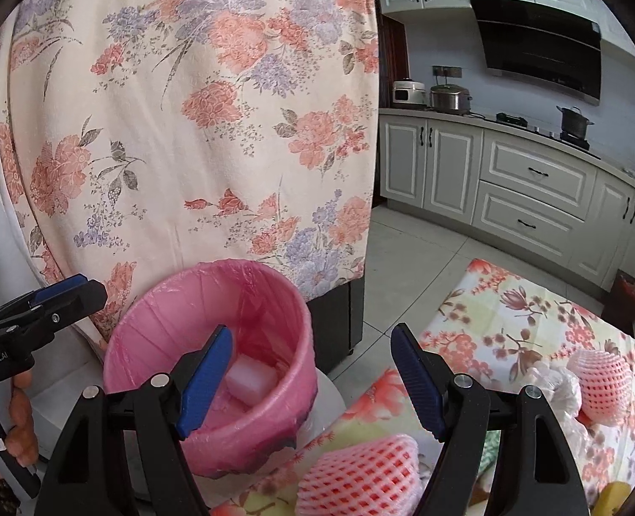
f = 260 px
**Question:** What depth does the camera see pixel (196, 187) at?
**Answer:** approximately 345 mm

**Question:** Need the farther of pixel (179, 215) and pixel (343, 306) from the camera.
**Answer:** pixel (343, 306)

**Question:** Pixel (161, 166) and pixel (404, 308): which of them is farther from the lens?
**Answer:** pixel (404, 308)

